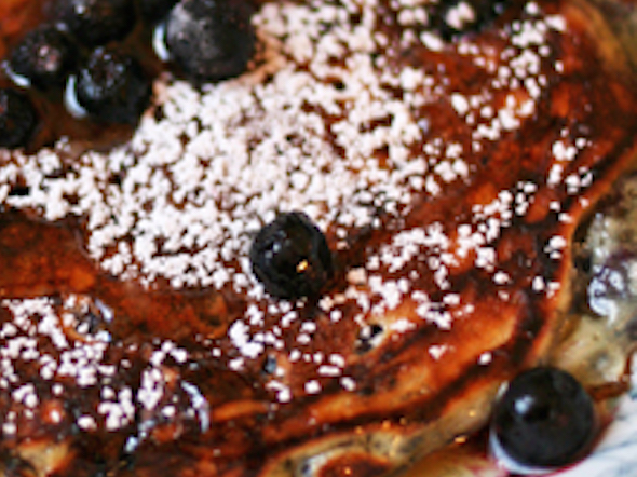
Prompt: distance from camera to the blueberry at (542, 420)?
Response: 9.0 inches.

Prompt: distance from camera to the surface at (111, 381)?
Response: 9.3 inches.

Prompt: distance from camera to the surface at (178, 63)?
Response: 9.9 inches.

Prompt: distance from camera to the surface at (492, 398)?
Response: 9.3 inches.

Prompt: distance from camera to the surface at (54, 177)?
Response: 9.7 inches.

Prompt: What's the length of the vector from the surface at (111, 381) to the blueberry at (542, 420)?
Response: 2.2 inches.

